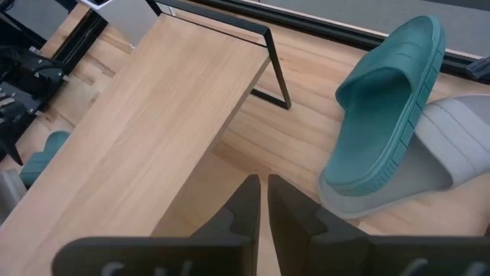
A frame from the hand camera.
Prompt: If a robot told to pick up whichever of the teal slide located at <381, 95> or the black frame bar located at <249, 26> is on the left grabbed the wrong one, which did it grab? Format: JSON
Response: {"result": "the teal slide"}

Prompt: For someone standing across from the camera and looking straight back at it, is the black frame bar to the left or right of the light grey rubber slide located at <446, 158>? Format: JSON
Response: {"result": "right"}

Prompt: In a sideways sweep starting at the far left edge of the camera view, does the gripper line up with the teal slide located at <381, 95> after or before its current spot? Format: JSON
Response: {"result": "after"}

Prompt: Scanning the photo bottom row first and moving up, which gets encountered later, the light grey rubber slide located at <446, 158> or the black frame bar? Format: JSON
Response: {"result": "the black frame bar"}

